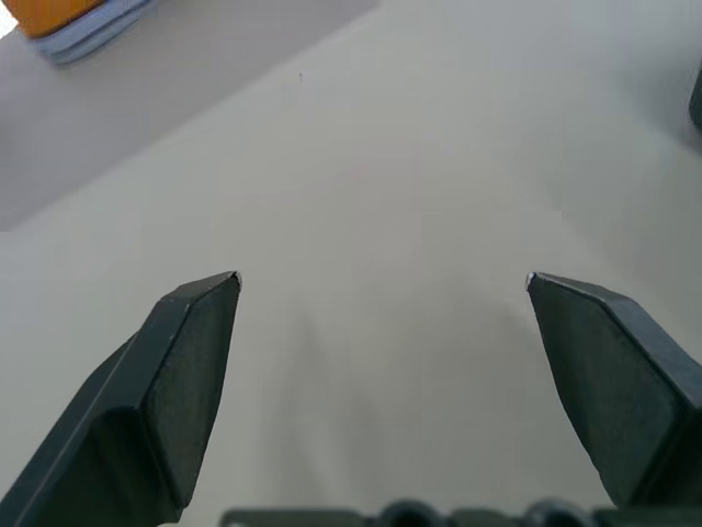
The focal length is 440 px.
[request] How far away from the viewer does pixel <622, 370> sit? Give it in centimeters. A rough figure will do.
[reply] ~7 centimeters
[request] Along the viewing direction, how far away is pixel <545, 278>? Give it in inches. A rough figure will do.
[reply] ~4 inches
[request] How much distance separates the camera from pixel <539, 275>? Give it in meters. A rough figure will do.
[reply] ~0.10 meters
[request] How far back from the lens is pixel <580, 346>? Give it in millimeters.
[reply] ~81 millimeters
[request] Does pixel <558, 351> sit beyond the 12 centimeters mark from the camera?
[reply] no
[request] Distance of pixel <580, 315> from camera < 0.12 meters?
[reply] yes
